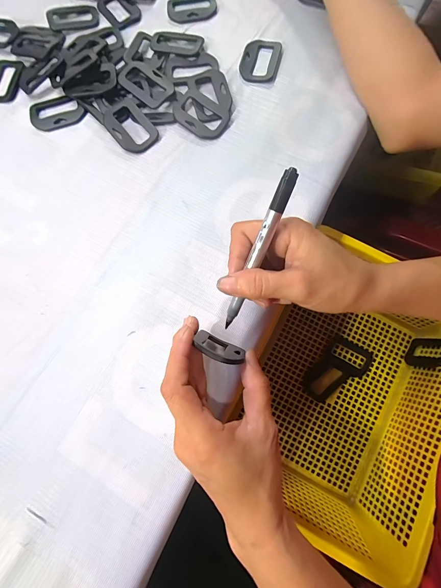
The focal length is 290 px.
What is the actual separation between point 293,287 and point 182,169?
194 mm

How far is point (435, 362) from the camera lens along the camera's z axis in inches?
14.47

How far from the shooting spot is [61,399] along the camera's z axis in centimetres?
25.5

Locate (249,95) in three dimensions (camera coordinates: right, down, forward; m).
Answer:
(0.033, -0.225, 0.333)

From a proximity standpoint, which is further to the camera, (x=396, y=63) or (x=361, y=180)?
(x=361, y=180)

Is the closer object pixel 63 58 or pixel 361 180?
pixel 63 58

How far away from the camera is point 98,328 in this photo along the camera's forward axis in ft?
0.885

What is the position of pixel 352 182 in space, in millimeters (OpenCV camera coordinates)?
(251, -212, 558)

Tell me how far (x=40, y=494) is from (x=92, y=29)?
0.505 meters

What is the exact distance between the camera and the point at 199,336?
25.2 centimetres

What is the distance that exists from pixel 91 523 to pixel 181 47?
0.488m

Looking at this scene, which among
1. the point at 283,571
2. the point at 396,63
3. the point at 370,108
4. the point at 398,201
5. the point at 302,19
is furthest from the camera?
the point at 398,201

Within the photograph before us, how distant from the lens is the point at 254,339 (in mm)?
256

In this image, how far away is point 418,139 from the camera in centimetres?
30.1

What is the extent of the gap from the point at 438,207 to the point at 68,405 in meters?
0.644

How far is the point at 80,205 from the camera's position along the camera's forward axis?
1.006ft

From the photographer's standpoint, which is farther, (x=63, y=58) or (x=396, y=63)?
(x=63, y=58)

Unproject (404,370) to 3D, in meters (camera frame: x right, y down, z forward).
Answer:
(0.252, 0.105, 0.403)

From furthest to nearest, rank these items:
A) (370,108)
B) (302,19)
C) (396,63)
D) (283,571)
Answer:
(302,19) → (370,108) → (396,63) → (283,571)

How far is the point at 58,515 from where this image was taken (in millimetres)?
230

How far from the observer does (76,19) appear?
369mm

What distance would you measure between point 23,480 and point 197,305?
0.198 meters

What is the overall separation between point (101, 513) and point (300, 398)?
0.877 feet
